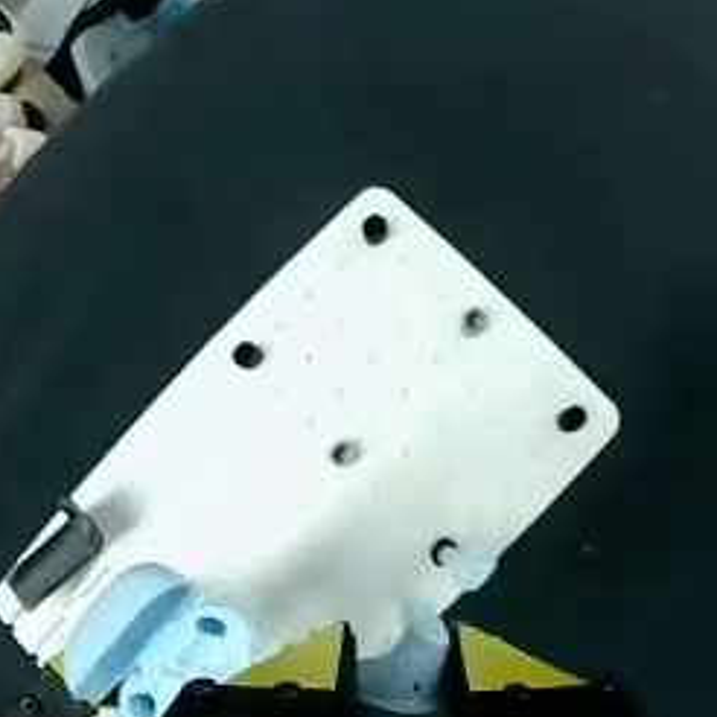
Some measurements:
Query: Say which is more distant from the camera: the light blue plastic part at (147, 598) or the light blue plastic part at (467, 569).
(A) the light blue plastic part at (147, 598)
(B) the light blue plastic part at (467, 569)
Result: (B)
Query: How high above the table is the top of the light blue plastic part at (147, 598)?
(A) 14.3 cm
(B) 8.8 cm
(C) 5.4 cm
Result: (A)
